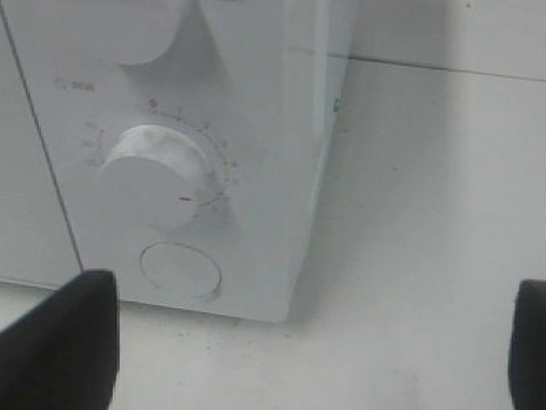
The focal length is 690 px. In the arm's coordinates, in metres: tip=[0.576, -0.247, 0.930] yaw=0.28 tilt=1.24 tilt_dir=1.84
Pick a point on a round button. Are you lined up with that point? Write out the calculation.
Round button: pixel (179, 267)
Where the gripper would land, going straight down: below the picture
Offset right in the picture ≈ -0.049 m
Offset up in the picture ≈ 0.116 m
Picture right, in the arm's axes = (cos(yaw), sin(yaw)) = (cos(0.28), sin(0.28)) = (0.961, 0.276)
Picture up, in the arm's axes = (-sin(yaw), cos(yaw)) = (-0.276, 0.961)
Move = offset right * picture right + offset up * picture up = -0.049 * (0.961, 0.276) + 0.116 * (-0.276, 0.961) = (-0.079, 0.098) m
New position = tip + move = (0.576, -0.247) + (-0.079, 0.098) = (0.497, -0.149) m
Distance to move = sqrt((-0.079)^2 + 0.098^2) = 0.126 m
Lined up (within 0.02 m)? 0.126 >= 0.02, so no
